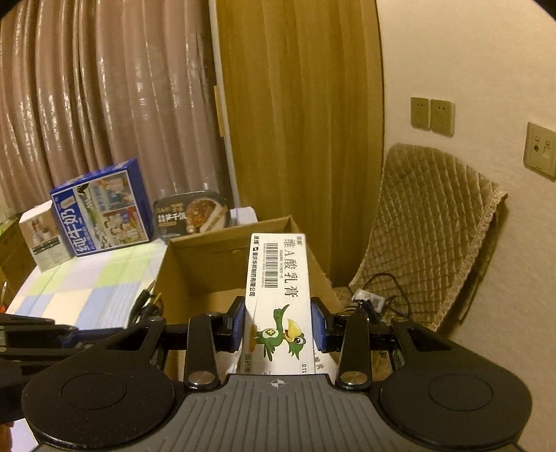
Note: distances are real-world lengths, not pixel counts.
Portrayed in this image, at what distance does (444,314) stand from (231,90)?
78.6 cm

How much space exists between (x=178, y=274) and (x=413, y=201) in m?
0.596

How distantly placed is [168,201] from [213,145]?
930mm

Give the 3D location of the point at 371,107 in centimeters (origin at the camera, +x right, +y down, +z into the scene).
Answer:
(30.6, -42.4, 71.0)

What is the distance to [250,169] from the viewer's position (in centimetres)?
73.7

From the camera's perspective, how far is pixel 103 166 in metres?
1.273

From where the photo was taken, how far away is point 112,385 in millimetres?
46

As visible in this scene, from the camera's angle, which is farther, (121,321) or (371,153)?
(371,153)

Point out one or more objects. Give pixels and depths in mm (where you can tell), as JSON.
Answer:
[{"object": "small white box", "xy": [43, 240]}, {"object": "quilted chair", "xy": [427, 223], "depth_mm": 577}, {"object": "blue milk carton box", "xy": [101, 216], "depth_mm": 594}, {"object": "power strip", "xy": [365, 297], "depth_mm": 756}, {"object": "cardboard box", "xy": [209, 264], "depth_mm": 447}, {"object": "black instant-meal tray", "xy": [191, 214], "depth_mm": 613}]

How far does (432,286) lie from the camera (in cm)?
56.3

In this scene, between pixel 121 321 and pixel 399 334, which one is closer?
pixel 399 334

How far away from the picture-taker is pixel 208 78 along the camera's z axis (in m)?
1.213

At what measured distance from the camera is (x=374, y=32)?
0.575m

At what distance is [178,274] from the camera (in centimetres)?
42.7

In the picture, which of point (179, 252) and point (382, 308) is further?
point (382, 308)

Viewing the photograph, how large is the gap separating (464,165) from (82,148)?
1.805 metres

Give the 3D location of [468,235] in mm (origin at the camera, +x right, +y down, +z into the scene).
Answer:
(407, -11, 441)

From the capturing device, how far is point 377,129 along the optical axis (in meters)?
0.753
